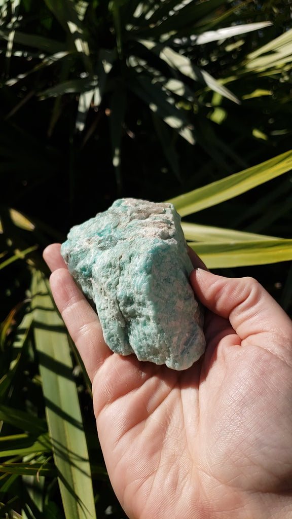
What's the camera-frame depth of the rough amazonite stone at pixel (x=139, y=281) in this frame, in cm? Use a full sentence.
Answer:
The rough amazonite stone at pixel (x=139, y=281) has a depth from the camera of 26.3 cm.
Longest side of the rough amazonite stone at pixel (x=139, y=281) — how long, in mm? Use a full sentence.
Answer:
End to end, the rough amazonite stone at pixel (x=139, y=281) spans about 80 mm.
